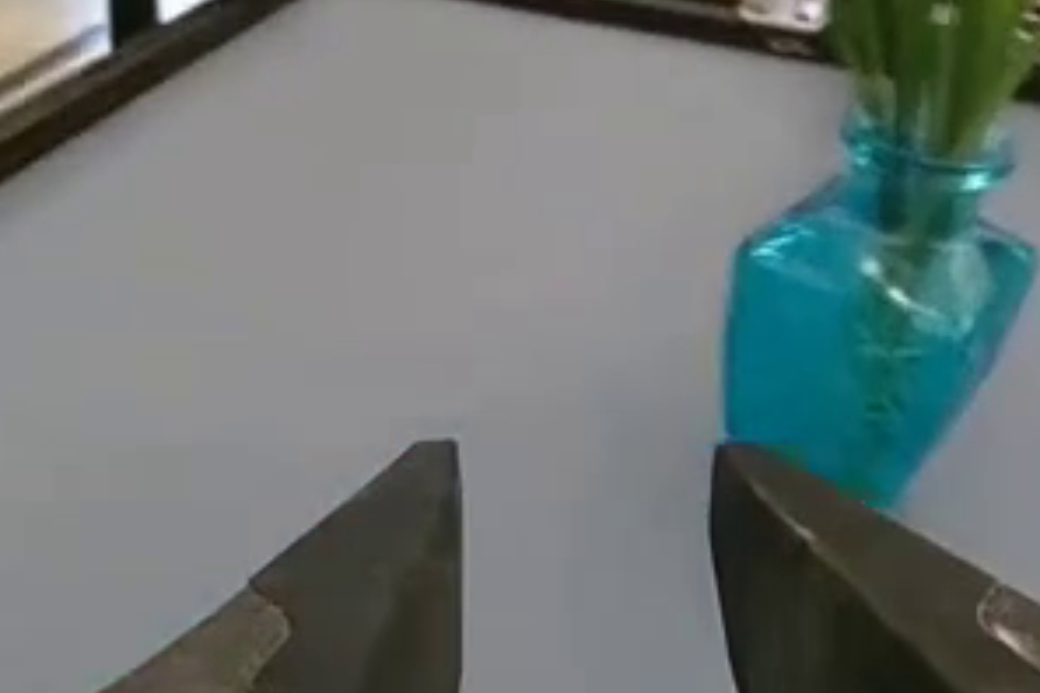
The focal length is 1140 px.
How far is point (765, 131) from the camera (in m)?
0.620
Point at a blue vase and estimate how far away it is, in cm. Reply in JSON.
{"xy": [880, 285], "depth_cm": 30.1}
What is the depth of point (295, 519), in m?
0.343
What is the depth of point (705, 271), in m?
0.488
